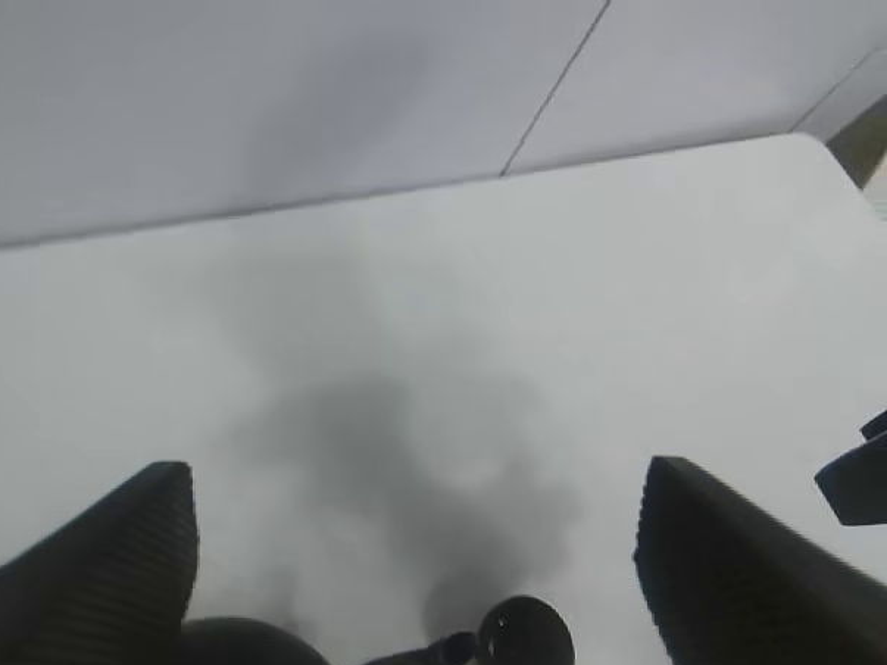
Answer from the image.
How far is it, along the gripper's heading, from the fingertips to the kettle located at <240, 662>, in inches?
roughly 5.3 in

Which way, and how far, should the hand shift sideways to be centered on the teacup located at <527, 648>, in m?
0.065 m to the right

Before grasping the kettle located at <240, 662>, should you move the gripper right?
no

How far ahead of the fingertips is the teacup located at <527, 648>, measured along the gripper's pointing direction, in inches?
roughly 8.1 in

